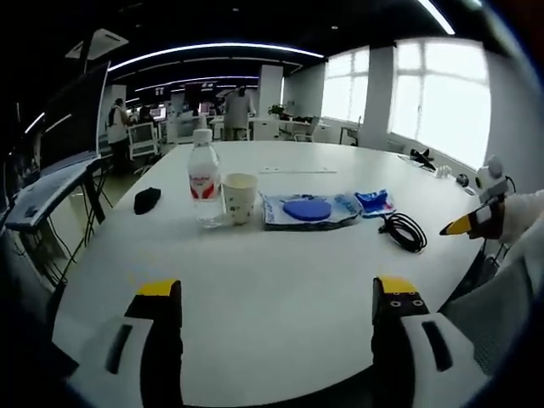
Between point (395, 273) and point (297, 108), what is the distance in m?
6.479

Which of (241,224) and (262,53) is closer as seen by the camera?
(241,224)

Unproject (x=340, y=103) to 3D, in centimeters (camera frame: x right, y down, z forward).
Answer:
(151.4, -237.5, 365.2)

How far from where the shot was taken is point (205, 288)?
206 mm

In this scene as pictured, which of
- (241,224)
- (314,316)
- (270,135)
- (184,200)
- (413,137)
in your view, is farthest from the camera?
(270,135)

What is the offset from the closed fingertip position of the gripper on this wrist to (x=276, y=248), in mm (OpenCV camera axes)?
(1, 26, 164)

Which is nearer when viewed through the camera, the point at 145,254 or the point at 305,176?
the point at 145,254

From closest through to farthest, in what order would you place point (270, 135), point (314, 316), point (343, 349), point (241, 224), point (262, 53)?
1. point (343, 349)
2. point (314, 316)
3. point (241, 224)
4. point (270, 135)
5. point (262, 53)

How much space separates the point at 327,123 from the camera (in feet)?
13.371

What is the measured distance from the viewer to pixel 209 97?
269.9cm

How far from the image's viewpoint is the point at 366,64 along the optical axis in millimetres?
2508

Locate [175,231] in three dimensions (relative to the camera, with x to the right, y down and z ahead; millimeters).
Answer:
(-193, 56, 298)

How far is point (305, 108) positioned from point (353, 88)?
226.9 centimetres

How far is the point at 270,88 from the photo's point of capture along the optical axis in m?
5.118

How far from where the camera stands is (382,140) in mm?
1542

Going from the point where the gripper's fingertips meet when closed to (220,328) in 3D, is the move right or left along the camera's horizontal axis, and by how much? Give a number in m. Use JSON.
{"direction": "left", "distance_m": 0.062}

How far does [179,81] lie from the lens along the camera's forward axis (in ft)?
13.249

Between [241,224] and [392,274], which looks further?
[241,224]

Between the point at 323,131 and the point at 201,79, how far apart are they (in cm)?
431.7

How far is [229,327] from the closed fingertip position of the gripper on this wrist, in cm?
11.3

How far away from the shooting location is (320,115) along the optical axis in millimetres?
4535

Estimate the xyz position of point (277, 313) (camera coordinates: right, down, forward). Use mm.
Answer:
(0, 134, 187)

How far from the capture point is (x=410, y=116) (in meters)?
1.942

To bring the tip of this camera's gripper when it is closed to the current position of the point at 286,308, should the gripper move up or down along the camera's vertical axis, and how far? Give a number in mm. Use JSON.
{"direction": "down", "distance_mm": 81}

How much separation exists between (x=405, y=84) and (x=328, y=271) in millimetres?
3199

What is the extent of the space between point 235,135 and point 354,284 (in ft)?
9.585

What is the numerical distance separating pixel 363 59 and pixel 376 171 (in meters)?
3.631
